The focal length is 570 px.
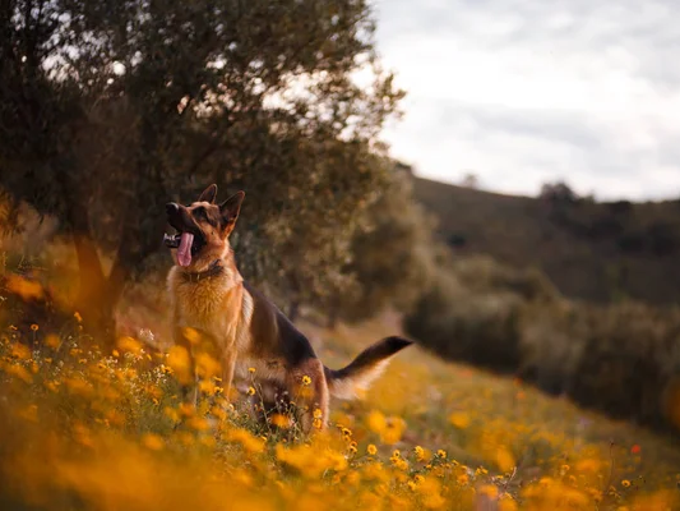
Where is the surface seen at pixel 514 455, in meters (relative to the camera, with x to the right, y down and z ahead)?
(3.18, 3.63, 10.20)

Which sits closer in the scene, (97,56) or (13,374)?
(13,374)

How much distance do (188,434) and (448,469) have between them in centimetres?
258

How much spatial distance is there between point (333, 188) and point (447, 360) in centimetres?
2985

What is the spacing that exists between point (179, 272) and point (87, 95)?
160 inches

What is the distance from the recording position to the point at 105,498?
2943mm

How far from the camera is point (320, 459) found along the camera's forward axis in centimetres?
385

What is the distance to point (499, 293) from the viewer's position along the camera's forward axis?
63735 mm

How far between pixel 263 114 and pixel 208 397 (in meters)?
5.95

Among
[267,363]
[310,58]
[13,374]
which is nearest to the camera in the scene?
[13,374]

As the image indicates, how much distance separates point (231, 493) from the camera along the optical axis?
10.8 feet

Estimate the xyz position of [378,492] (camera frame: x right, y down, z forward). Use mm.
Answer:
(296, 1826, 4357)

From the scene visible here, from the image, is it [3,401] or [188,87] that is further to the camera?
[188,87]

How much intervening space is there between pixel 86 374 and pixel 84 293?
4819 millimetres

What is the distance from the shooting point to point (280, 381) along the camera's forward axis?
21.6 feet

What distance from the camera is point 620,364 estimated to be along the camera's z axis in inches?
1244

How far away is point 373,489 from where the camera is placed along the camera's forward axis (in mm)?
4713

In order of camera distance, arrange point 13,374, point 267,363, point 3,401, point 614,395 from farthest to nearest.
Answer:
point 614,395 → point 267,363 → point 13,374 → point 3,401

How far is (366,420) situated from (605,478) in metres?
5.11

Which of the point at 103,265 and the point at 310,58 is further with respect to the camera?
the point at 103,265

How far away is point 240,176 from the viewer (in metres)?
9.96

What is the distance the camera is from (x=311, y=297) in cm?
2147

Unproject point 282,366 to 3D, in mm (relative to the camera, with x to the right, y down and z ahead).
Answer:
(-665, 1282, 6590)
